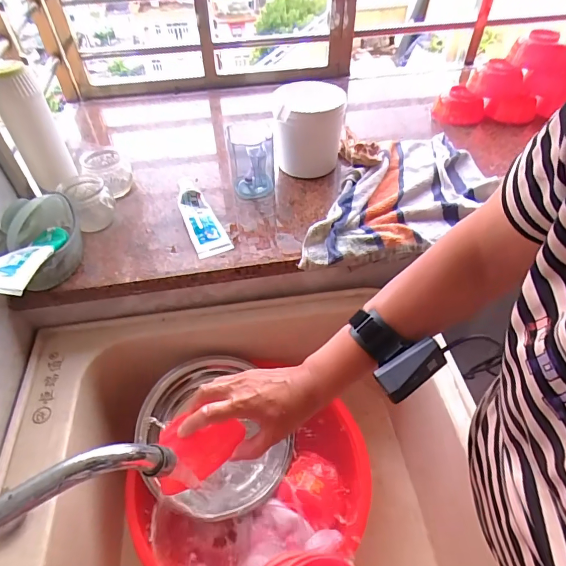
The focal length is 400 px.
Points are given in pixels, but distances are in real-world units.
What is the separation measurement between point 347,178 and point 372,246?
0.546 ft

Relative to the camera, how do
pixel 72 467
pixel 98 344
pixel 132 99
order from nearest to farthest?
pixel 72 467 < pixel 98 344 < pixel 132 99

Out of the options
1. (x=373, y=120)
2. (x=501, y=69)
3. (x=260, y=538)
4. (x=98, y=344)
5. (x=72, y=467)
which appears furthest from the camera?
(x=373, y=120)

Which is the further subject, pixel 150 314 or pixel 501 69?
pixel 501 69

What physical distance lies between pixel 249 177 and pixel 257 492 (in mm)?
495

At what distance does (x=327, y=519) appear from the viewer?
0.536 metres

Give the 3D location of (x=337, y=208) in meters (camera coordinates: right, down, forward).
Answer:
(0.087, -0.120, 0.648)

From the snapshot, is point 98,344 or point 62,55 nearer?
point 98,344

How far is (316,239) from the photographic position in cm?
60.4

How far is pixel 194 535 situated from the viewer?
0.524 metres

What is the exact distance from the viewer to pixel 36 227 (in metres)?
0.535

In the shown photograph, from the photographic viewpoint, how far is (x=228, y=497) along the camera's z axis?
21.64 inches

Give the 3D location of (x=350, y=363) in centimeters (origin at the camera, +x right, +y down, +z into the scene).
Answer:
(7.0, 8.3, 41.9)

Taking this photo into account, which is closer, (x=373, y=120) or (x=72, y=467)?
(x=72, y=467)

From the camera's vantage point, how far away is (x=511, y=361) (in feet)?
0.903

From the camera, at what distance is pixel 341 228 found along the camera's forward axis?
613 mm

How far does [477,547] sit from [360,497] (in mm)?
152

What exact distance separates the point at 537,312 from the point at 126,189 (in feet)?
2.621

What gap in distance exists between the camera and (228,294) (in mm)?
618

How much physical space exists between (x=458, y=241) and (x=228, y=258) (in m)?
0.325

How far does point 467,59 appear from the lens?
111.5cm

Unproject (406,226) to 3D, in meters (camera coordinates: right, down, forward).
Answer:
(0.185, -0.085, 0.611)

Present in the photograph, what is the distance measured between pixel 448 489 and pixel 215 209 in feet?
1.784
